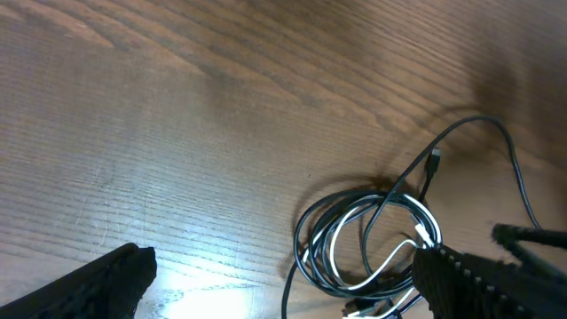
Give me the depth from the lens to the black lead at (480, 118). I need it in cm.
About 31.8 cm
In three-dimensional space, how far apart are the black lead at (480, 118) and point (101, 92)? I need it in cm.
About 37.7 cm
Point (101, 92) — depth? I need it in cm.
About 23.0 cm
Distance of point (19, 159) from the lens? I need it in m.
About 0.223 m
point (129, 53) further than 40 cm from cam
Nope
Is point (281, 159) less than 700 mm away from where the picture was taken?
Yep
